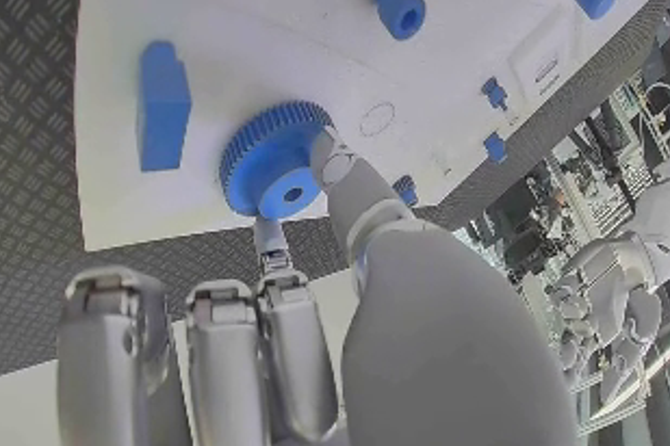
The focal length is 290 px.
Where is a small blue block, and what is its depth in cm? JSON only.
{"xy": [163, 102], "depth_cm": 6.0}
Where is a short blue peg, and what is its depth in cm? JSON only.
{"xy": [400, 7], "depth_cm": 7.4}
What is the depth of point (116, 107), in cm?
7.2
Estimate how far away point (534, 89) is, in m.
0.221
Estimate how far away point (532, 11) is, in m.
0.140
